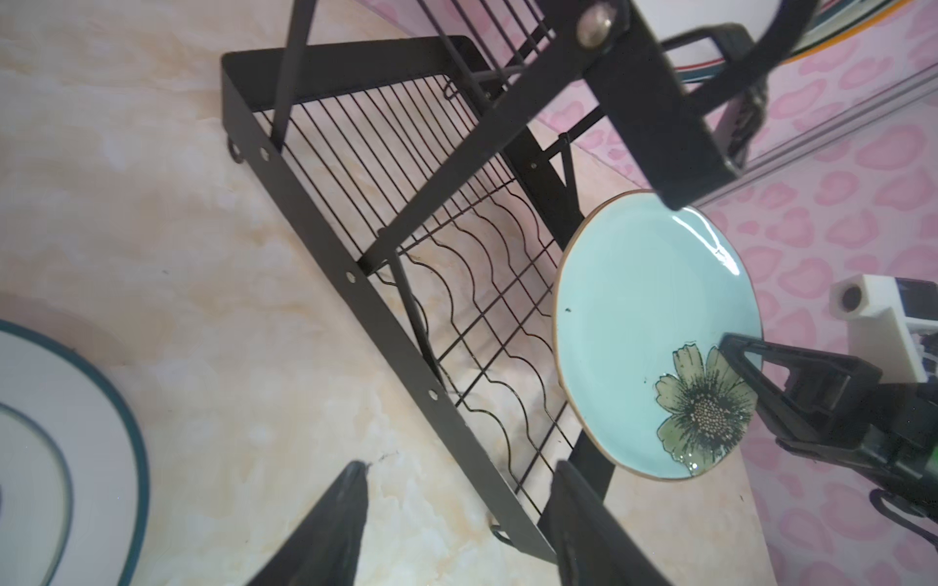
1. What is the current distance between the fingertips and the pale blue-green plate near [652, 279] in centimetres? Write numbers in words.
Twenty-three centimetres.
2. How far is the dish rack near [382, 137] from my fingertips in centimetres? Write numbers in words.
Thirty-two centimetres.
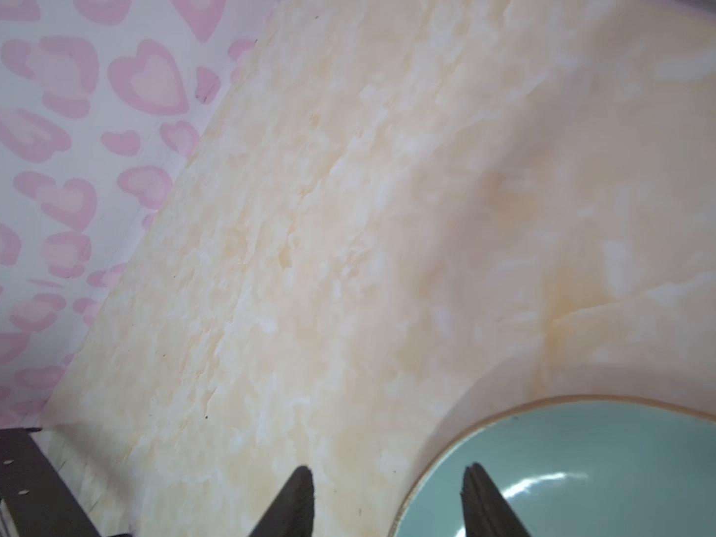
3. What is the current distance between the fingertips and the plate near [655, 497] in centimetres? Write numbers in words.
Ten centimetres.
